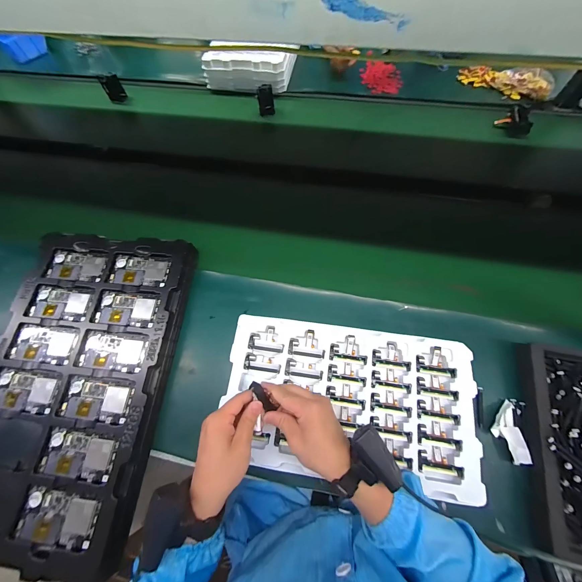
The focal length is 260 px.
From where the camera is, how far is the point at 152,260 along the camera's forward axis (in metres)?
0.555

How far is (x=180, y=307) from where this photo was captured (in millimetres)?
539

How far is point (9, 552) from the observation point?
389mm

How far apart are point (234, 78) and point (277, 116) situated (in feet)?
0.592

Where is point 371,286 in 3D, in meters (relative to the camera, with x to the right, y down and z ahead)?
(0.195, -0.010, 0.641)

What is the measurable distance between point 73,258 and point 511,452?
89.2 cm

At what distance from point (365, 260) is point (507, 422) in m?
0.400

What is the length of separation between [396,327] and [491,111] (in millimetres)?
690

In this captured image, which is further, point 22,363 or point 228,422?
point 22,363

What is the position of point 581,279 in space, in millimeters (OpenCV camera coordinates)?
(592, -24, 538)

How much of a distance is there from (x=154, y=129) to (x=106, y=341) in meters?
0.804

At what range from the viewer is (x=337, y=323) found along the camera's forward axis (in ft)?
1.746

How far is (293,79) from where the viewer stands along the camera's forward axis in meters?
0.845

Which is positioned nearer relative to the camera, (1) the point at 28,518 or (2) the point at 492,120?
(1) the point at 28,518

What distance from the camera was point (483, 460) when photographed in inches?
16.58

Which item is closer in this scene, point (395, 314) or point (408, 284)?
point (395, 314)

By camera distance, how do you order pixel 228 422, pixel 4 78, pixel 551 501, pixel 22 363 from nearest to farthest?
pixel 228 422 < pixel 551 501 < pixel 22 363 < pixel 4 78

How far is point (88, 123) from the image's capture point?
0.923 metres

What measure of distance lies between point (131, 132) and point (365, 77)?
81.0cm

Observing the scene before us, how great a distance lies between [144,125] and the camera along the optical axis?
0.921 metres

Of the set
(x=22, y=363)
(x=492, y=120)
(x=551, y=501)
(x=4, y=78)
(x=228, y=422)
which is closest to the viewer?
(x=228, y=422)

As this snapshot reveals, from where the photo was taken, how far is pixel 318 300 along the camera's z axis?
0.538 metres

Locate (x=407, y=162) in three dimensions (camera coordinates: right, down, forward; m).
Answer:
(0.310, -0.342, 0.703)
